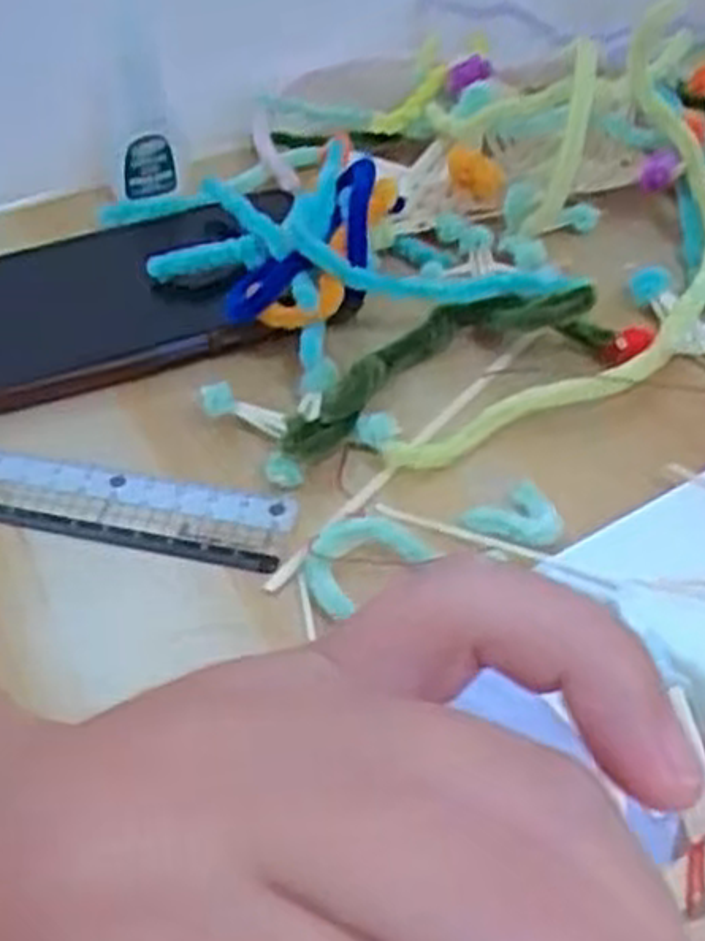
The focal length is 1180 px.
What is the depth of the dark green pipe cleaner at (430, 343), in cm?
36.9
